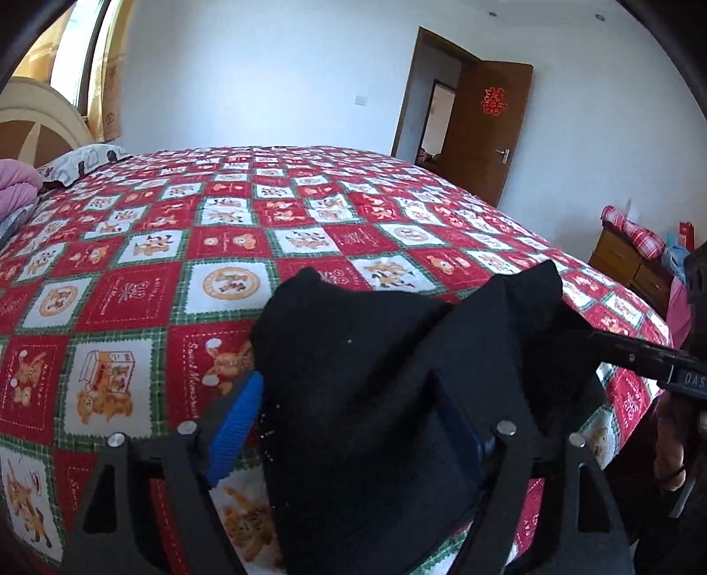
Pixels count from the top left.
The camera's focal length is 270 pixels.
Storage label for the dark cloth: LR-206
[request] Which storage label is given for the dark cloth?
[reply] The label for the dark cloth is LR-206.
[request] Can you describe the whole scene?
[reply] A large bed with a red and white checked cover printed with cartoon animals fills most of the view, and a dark piece of fabric lies on its near edge. Behind it are pale walls, an open brown door with a red decoration, and a wooden cabinet with items on top. Parts of a black gripper are visible in the foreground.
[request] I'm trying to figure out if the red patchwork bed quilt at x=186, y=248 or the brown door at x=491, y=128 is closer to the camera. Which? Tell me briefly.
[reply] the red patchwork bed quilt
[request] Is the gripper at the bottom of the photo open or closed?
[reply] The gripper is open.
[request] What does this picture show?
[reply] It shows a bedroom with a bed under a red and white patchwork cover, with a dark cloth lying near the gripper.
